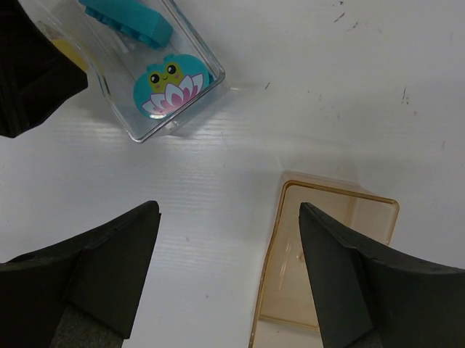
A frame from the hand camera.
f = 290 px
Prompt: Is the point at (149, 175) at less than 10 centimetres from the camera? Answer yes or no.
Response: No.

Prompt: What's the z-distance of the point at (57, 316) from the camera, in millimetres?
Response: 69

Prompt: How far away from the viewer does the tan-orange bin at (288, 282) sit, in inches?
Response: 10.7

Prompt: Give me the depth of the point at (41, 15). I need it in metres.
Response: 0.254

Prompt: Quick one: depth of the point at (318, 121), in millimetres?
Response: 249

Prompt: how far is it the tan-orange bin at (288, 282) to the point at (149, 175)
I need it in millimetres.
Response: 167

